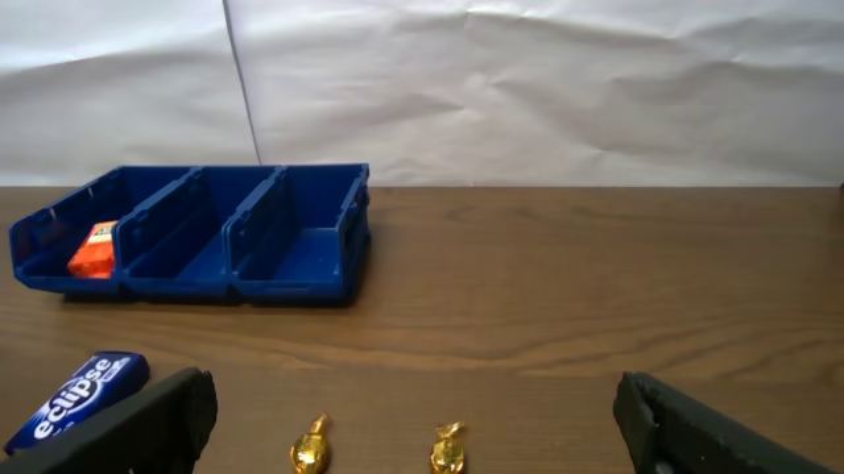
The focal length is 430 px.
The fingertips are 175 millimeters off the table.
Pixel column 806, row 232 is 0 millimeters above the table.
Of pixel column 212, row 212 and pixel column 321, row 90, pixel column 212, row 212 is lower.
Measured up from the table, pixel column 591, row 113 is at 103 millimeters.
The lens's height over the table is 253 millimeters.
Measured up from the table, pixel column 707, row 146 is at 59 millimeters.
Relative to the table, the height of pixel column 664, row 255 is 0 millimeters.
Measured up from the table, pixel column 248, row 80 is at 149 millimeters.
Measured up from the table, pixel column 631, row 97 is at 123 millimeters.
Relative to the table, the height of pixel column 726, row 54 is 170 millimeters.
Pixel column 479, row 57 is 171 millimeters above the table.
